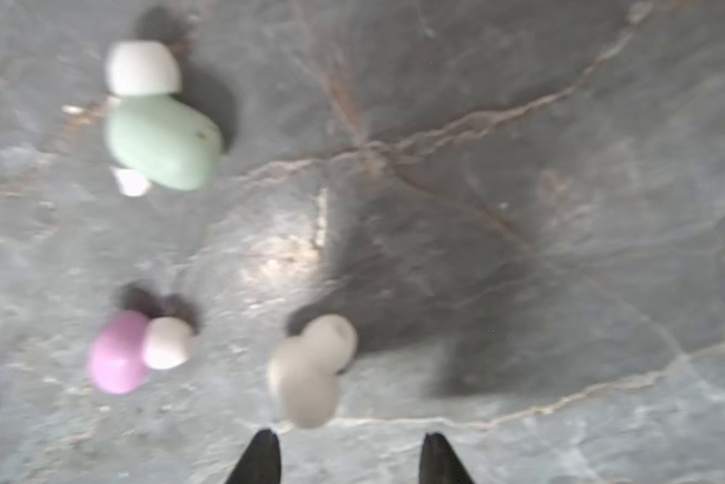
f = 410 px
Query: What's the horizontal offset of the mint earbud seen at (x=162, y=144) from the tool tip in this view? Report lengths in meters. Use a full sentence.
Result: The side offset from the fingertips to the mint earbud seen at (x=162, y=144) works out to 0.034 m left.
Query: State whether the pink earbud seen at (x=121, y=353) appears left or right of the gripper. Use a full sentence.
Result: The lateral correction needed for the pink earbud seen at (x=121, y=353) is to the left.
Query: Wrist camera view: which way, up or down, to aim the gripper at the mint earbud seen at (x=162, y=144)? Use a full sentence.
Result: In image space, the end effector points at the mint earbud seen at (x=162, y=144) after moving up.
